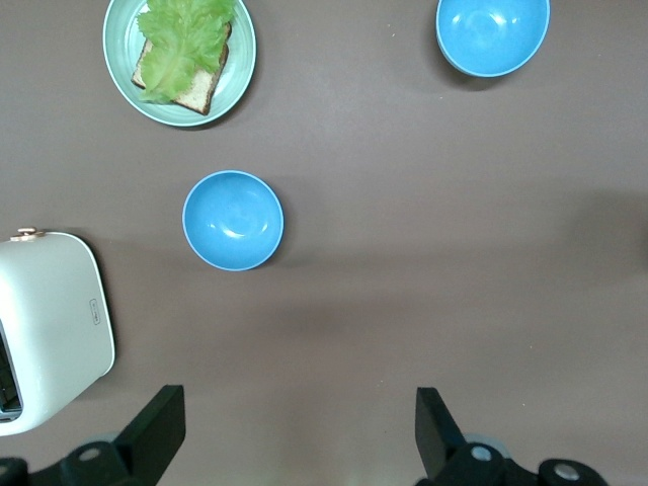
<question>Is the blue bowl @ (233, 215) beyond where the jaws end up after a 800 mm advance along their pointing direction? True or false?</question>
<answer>False.</answer>
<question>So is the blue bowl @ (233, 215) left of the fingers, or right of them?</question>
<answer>Looks like left.</answer>
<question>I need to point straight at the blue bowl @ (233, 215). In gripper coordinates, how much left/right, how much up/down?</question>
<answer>You'd move 124 mm to the left and 73 mm up.</answer>
